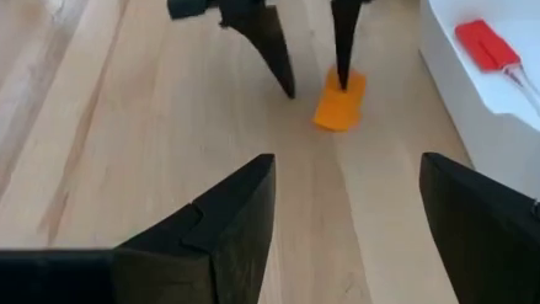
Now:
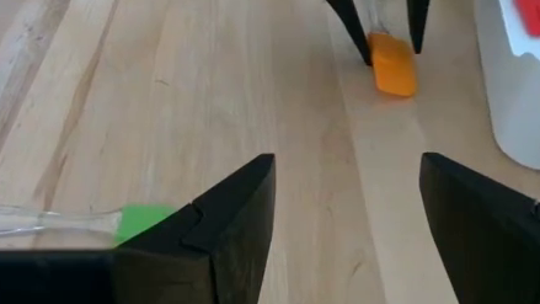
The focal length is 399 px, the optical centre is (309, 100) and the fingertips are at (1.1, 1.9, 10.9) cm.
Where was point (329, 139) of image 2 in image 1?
[319, 166]
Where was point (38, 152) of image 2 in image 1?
[42, 187]
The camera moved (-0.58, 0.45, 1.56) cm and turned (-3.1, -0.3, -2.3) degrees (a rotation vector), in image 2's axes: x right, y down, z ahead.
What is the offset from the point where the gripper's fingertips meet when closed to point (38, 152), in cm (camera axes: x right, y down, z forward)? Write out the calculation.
Same point in image 1: (42, 187)
Lens distortion: small
Without the rotation = (42, 187) rotated by (3.1, 0.3, 2.3) degrees = (45, 154)
Parallax in x = 45 − 38 = 7 px, too small to triangulate
Estimated depth ≈ 26.3 cm
Right of the camera ≈ -18.1 cm
Down from the camera ≈ 3.4 cm
From the fingertips = (right, down, depth) − fingertips = (-18.1, 3.4, 26.3) − (1.1, 1.9, 10.9) = (-19.2, 1.5, 15.4) cm
Between the fingers? no
